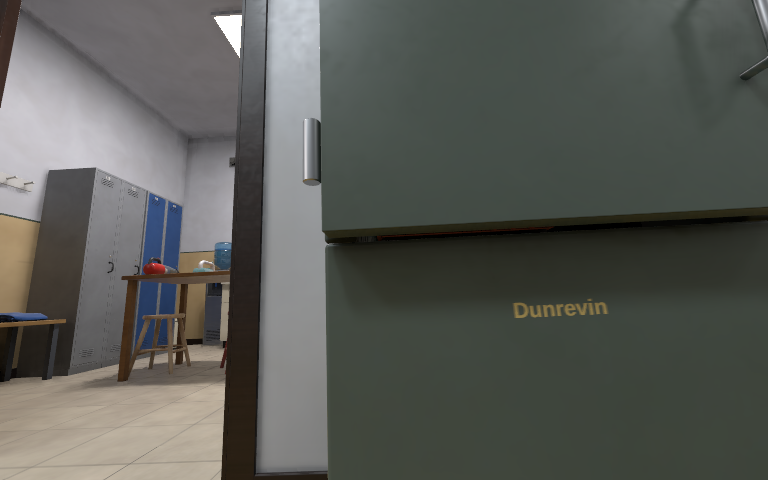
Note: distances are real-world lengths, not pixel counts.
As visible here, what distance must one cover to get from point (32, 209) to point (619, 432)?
13.621 ft

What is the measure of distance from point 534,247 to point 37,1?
4.422 m

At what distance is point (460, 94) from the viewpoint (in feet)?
1.215

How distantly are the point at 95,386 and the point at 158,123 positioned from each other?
3.607m

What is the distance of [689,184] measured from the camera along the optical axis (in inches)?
13.41

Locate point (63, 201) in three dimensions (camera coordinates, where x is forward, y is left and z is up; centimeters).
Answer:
(284.8, 288.3, 34.6)

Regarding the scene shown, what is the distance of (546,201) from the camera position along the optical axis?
0.343m

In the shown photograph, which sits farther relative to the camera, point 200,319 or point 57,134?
point 200,319

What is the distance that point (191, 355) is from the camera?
3375 millimetres

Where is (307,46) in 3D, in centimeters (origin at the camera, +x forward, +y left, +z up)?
(99.7, 24.1, 60.9)

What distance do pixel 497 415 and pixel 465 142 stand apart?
303mm

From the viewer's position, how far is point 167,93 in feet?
12.911

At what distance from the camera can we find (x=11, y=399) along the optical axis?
1902 mm

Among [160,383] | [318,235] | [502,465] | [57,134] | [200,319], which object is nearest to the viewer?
[502,465]

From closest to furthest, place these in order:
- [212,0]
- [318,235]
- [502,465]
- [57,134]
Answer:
[502,465] < [318,235] < [212,0] < [57,134]

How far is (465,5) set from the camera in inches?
15.47

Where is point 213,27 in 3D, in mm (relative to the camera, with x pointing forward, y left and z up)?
(3043, 1639, 2042)

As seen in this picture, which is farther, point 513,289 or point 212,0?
point 212,0

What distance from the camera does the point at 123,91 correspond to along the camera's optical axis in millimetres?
3805

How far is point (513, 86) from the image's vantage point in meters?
0.370

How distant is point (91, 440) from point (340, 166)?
163.1 centimetres

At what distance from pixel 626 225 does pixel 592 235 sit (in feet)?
0.540
